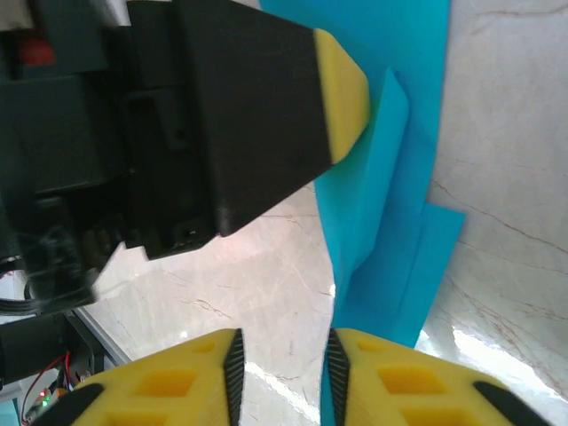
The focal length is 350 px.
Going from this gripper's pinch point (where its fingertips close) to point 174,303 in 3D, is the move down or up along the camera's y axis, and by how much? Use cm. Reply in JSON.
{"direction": "down", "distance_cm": 2.6}

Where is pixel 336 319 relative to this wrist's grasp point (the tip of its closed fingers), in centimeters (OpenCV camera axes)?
(2.1, 0.7, 4.6)

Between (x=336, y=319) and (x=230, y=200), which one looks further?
(x=336, y=319)

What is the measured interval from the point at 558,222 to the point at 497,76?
0.044m

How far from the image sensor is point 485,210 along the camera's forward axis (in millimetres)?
104

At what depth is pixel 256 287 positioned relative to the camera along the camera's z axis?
0.586 feet

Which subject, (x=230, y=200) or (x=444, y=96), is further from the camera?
(x=444, y=96)

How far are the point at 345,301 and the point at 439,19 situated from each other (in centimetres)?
10.3

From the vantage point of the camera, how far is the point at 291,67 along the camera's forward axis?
0.290 feet

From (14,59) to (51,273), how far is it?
0.129 ft

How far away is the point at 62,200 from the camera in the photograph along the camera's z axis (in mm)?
62

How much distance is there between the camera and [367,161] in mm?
126

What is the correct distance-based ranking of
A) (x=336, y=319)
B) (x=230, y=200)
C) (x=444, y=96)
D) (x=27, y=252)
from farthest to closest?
(x=336, y=319), (x=444, y=96), (x=230, y=200), (x=27, y=252)

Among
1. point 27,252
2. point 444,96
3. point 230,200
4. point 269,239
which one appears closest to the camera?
point 27,252

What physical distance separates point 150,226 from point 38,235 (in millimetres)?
31

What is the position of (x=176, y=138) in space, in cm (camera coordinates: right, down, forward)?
(-2.6, -1.9, 8.7)

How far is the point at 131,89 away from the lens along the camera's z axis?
84mm

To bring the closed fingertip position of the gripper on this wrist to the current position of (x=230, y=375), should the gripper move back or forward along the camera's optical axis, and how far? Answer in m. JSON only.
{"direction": "back", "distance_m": 0.017}

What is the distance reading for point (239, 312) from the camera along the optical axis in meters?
0.190

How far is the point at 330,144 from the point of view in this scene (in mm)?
96

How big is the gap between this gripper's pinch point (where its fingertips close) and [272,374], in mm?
94

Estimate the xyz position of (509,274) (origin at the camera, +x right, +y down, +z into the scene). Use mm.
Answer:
(68, 18, 102)

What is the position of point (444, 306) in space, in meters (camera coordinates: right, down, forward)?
(0.055, 0.031, 0.115)

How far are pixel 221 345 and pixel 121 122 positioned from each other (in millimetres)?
57

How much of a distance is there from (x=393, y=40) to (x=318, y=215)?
71 millimetres

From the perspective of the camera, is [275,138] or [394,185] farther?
[394,185]

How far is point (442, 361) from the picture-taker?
2.73 inches
